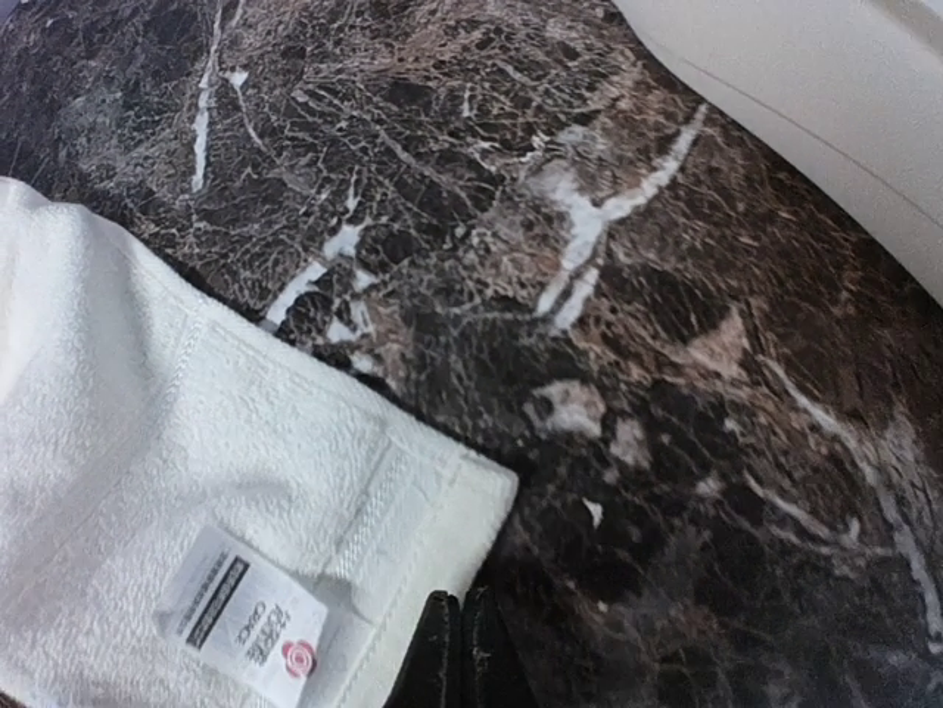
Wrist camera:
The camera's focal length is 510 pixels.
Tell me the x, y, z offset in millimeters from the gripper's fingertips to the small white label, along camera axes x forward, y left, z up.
4, 52, -6

